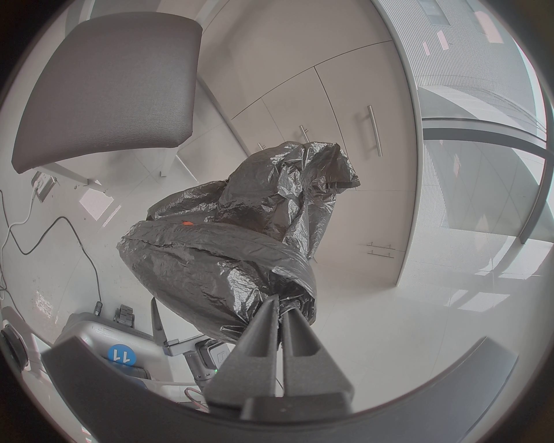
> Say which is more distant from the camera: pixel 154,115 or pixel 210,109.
Pixel 210,109
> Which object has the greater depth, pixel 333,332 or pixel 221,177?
Pixel 333,332
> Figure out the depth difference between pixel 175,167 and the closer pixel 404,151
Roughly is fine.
About 0.23 metres
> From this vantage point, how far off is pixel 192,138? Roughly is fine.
About 0.59 metres
